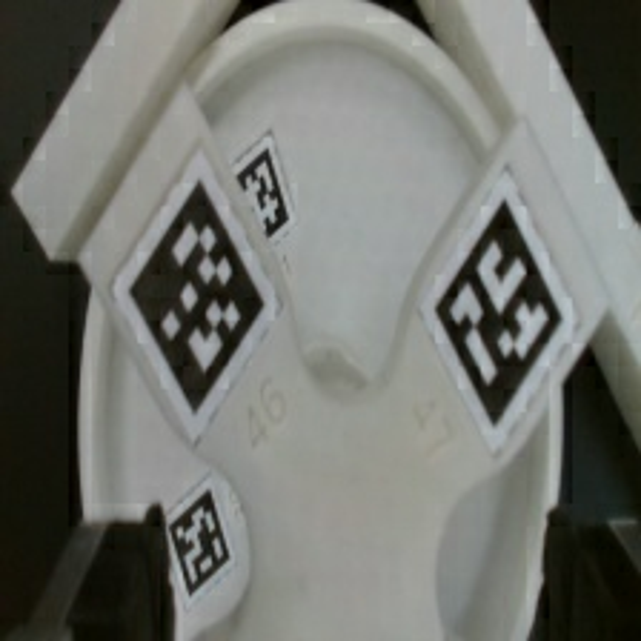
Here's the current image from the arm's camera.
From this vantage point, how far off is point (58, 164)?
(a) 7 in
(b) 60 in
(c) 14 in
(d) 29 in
(a)
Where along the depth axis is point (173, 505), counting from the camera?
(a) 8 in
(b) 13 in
(a)
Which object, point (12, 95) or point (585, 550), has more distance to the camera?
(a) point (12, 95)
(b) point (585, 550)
(a)
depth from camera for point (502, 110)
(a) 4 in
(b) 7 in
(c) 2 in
(b)
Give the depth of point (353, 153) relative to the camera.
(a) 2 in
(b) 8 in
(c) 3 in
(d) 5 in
(b)
